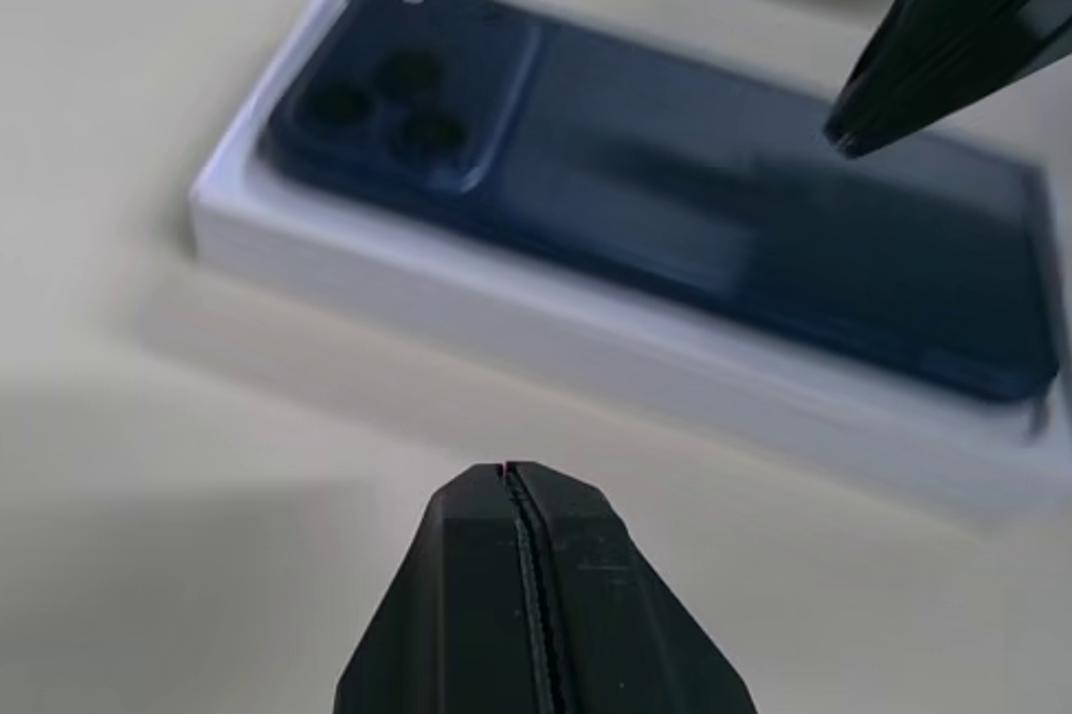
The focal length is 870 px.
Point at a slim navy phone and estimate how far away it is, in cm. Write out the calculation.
Position in the image: (666, 194)
Opposite edges: (309, 61), (1050, 298)
Size in the image = sqrt((1050 - 309)**2 + (298 - 61)**2) = 778 px
Real size ~ 14.9 cm
Distance = focal length * real size / size in the image = 870 * 14.9 / 778 = 16.7 cm
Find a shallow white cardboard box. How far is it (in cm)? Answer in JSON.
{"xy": [600, 337], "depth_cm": 15.4}
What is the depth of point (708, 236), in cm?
15.9
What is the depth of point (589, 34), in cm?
18.5
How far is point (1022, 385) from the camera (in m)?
0.15
